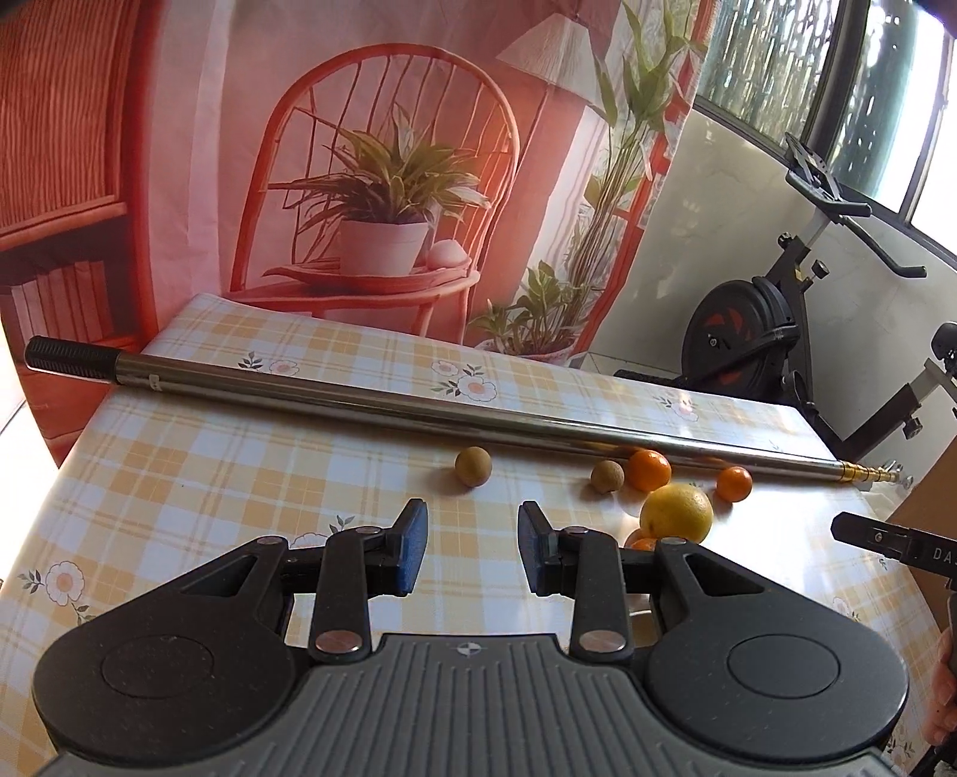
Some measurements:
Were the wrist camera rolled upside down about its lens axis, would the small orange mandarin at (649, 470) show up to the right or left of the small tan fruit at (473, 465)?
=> Left
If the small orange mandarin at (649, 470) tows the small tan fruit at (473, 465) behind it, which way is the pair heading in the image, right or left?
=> Right
